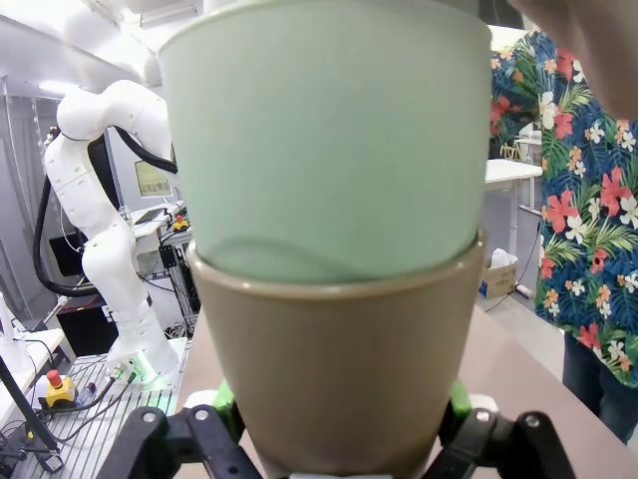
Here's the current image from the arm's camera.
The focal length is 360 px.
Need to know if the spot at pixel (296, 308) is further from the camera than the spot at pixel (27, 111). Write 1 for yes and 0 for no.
0
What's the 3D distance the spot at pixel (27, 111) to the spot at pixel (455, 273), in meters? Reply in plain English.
Approximately 5.107 meters.
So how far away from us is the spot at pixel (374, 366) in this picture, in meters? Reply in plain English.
Roughly 0.069 meters from the viewpoint.
